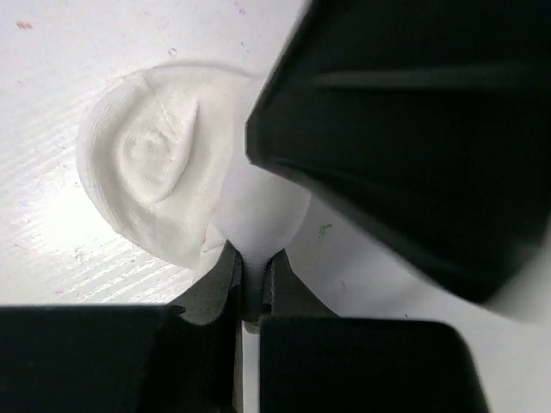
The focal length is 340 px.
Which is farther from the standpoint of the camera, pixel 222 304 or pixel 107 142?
pixel 107 142

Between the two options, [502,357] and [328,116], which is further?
[502,357]

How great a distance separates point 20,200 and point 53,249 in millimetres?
26

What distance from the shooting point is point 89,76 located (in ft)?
0.49

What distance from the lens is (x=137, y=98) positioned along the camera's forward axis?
148 mm

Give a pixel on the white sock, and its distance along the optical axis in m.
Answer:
(156, 181), 0.148 m

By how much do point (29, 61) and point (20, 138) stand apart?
3.4 centimetres

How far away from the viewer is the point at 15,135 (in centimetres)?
15.1

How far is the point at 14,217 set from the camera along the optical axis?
0.504 ft

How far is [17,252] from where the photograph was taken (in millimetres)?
155

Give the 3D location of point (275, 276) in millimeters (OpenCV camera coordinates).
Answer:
(0, 20, 100)

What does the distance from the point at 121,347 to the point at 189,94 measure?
5.45 inches

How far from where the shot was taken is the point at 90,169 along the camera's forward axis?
0.15m

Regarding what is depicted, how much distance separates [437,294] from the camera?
17.4cm

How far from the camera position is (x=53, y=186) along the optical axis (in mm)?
154

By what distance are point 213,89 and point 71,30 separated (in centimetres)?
6.7

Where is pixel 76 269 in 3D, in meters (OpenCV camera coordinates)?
(-0.094, 0.029, 0.158)

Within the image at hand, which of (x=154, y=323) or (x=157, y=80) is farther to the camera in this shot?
(x=157, y=80)
